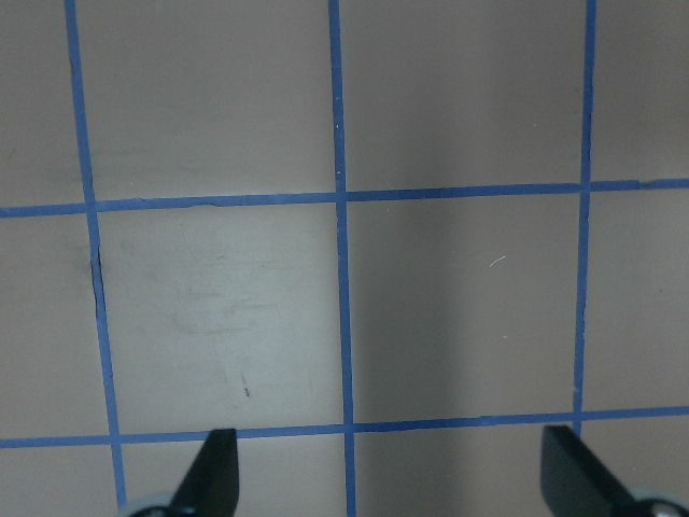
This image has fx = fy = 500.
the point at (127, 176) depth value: 47 cm
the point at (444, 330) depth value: 51 cm
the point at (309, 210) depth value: 48 cm
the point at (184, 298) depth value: 49 cm
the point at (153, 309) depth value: 49 cm
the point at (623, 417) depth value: 52 cm
